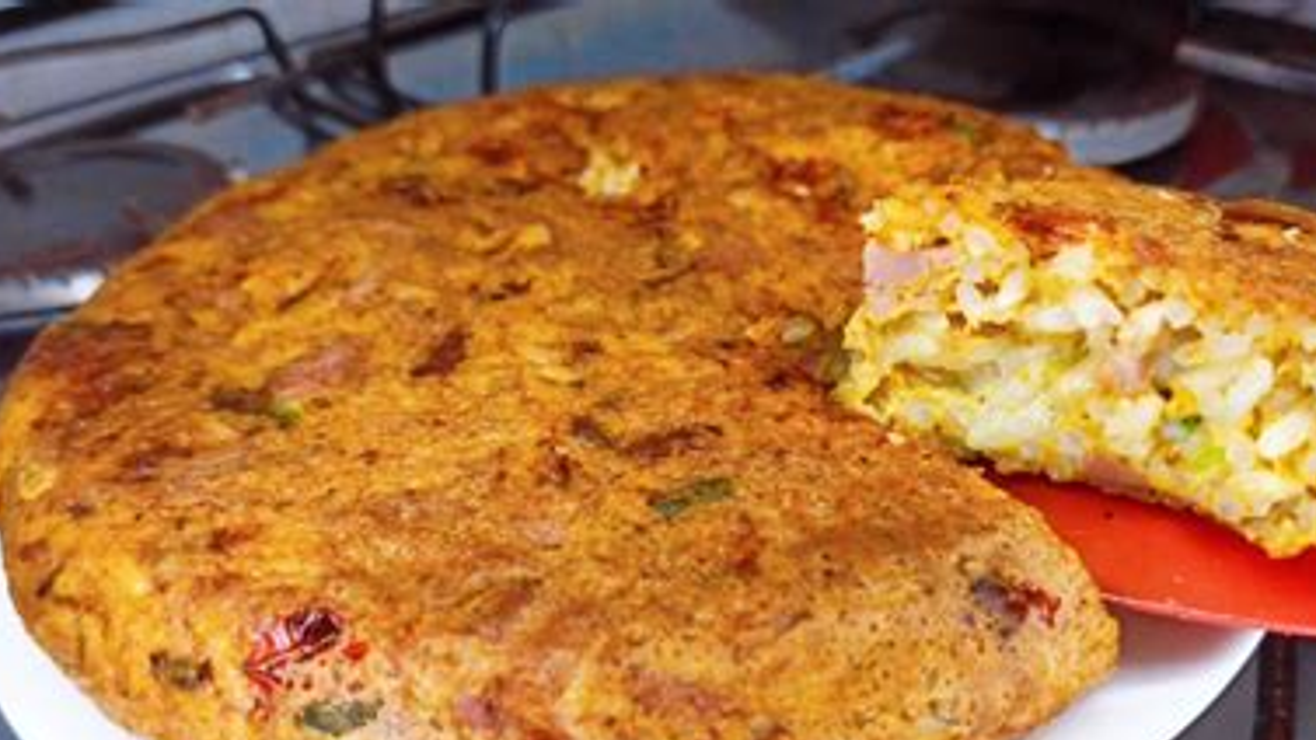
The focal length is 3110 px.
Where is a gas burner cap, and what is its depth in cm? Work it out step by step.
Location: (1122, 116)
Opposite edges: (1010, 113), (1199, 102)
Apparent size = sqrt((1199 - 1010)^2 + (113 - 102)^2) = 189 px
Physical size: about 6.1 cm
Depth = focal length * physical size / apparent size = 3110 * 6.1 / 189 = 100.4 cm
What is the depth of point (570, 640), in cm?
61.2
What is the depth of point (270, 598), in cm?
62.7
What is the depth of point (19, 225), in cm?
95.2
